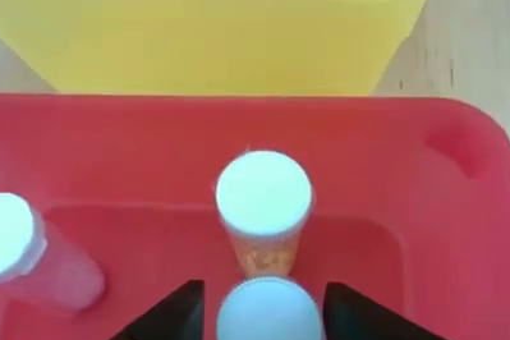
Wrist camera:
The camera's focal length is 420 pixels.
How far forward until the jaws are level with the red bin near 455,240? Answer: 2.6 centimeters
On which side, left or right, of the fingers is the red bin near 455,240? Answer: right
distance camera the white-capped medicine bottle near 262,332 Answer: 9.3 centimeters
